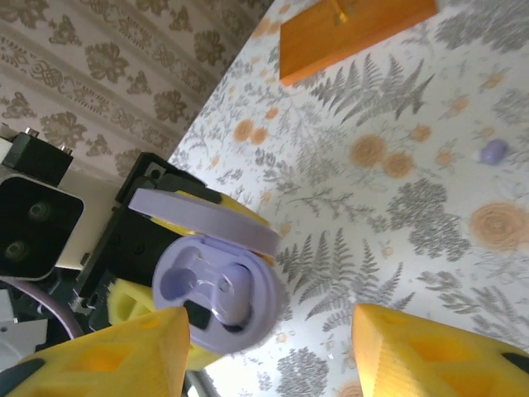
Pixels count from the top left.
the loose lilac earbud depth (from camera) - 278 millimeters
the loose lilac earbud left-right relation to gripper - Right
